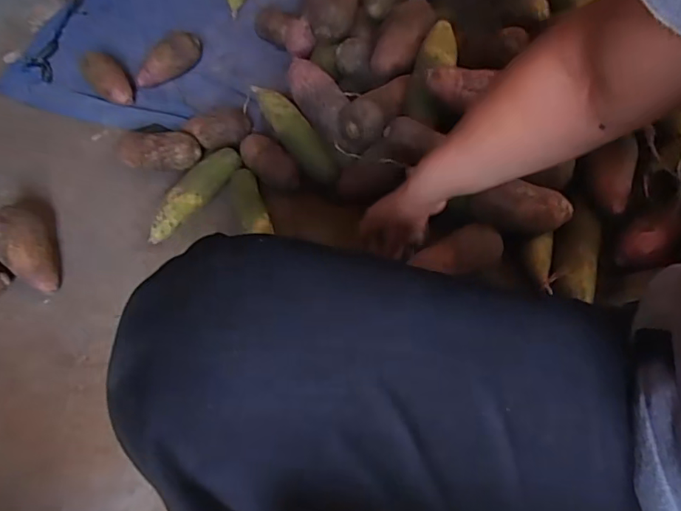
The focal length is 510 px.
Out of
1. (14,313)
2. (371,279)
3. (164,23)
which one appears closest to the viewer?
(371,279)

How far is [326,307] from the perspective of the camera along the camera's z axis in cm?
22.0

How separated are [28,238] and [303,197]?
0.416 m

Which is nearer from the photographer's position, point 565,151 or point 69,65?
point 565,151

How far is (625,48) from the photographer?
0.267 meters

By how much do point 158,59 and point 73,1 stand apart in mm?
399

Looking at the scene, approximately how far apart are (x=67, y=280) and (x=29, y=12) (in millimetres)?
778

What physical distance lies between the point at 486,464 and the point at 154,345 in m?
0.163

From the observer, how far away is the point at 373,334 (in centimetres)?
22.2

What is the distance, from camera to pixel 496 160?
424 millimetres

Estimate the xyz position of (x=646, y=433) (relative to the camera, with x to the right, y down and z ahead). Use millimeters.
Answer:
(162, 94, 270)

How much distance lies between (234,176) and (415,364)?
0.692 m

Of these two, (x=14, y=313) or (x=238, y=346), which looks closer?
(x=238, y=346)

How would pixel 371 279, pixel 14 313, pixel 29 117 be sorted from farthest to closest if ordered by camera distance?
pixel 29 117, pixel 14 313, pixel 371 279

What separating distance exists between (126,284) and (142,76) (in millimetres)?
483

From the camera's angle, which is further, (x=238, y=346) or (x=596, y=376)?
(x=596, y=376)

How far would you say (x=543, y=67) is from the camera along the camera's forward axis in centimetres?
33.4

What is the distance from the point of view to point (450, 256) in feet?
2.300

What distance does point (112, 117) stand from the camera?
100.7cm

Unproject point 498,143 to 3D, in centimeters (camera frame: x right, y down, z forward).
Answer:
(12.6, -8.9, 40.7)

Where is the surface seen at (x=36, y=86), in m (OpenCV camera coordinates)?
(-0.620, -0.346, 1.043)

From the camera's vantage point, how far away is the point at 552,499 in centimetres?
25.9

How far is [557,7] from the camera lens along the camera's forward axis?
31.21 inches
